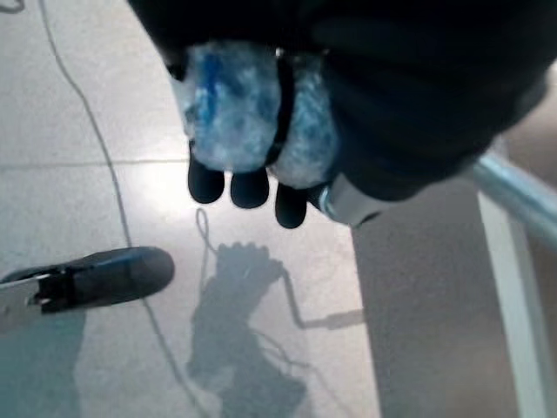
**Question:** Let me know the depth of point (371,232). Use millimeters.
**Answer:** 478 millimeters

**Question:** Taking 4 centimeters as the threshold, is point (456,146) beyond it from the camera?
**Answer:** Yep

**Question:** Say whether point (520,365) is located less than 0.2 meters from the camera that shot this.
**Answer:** Nope

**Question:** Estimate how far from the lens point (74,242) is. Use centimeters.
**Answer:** 35.9 centimeters

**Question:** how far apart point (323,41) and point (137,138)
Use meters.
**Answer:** 0.413 meters

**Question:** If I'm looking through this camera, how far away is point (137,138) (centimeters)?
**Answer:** 39.9 centimeters

